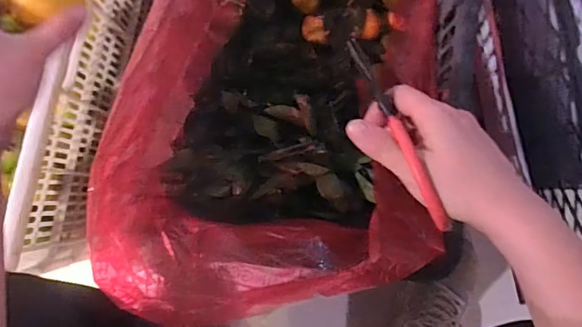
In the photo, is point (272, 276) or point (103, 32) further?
point (103, 32)

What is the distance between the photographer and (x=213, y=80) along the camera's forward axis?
0.73m

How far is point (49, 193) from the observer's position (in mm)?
569

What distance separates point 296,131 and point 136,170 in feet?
0.91

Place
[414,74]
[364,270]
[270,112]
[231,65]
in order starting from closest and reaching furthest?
[364,270]
[414,74]
[270,112]
[231,65]

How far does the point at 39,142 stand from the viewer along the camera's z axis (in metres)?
0.50

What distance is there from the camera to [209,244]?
48.2 cm

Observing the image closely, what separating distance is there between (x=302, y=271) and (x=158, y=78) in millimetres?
232

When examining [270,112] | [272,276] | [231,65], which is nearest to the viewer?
[272,276]

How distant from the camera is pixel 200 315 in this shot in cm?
42.4

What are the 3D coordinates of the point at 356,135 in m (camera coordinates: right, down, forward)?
(0.046, -0.021, 0.337)

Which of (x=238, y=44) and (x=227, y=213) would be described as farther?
(x=238, y=44)

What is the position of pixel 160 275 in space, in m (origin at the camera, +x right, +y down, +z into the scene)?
(-0.125, 0.106, 0.455)

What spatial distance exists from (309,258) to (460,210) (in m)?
0.20

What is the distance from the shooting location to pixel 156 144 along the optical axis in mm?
460

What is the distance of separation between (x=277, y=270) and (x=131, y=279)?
0.14 metres

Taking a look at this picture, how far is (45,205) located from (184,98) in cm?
24.9

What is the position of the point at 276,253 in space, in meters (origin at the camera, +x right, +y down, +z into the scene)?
(-0.015, 0.090, 0.484)

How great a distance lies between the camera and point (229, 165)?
0.65 m

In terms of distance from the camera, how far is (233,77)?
2.418 ft

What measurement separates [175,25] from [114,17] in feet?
0.76

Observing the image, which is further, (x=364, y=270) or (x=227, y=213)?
(x=227, y=213)

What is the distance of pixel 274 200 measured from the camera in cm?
62.6
